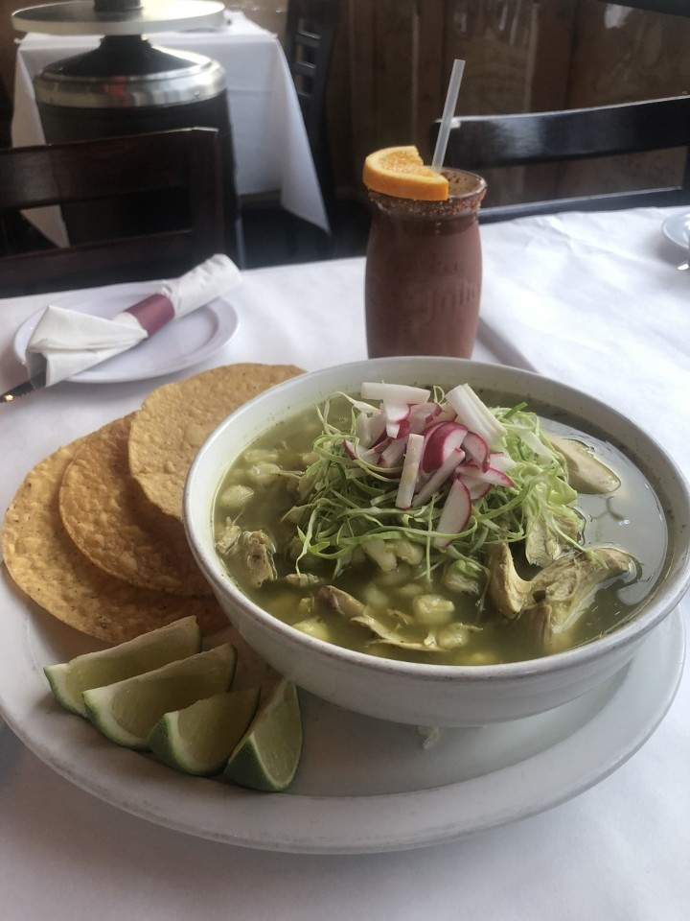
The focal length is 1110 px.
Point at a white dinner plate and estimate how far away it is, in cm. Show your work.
Location: (150, 350)
Edges: (16, 333), (233, 335)
Size in the image = √((233 − 16)² + (335 − 333)²) = 217 px
Real size ≈ 15.7 cm
Distance = focal length × real size / size in the image = 1110 × 15.7 / 217 = 80.3 cm
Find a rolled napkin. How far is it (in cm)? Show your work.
Location: (126, 326)
Edges: (28, 363), (239, 271)
Size in the image = √((239 − 28)² + (363 − 271)²) = 230 px
Real size ≈ 15.9 cm
Distance = focal length × real size / size in the image = 1110 × 15.9 / 230 = 76.7 cm
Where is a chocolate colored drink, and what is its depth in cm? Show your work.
Location: (425, 271)
Edges: (410, 354), (443, 170)
Size in the image = √((443 − 410)² + (354 − 170)²) = 187 px
Real size ≈ 11.8 cm
Distance = focal length × real size / size in the image = 1110 × 11.8 / 187 = 70.0 cm
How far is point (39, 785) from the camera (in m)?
0.513
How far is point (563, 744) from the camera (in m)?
0.508
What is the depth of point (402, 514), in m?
0.545
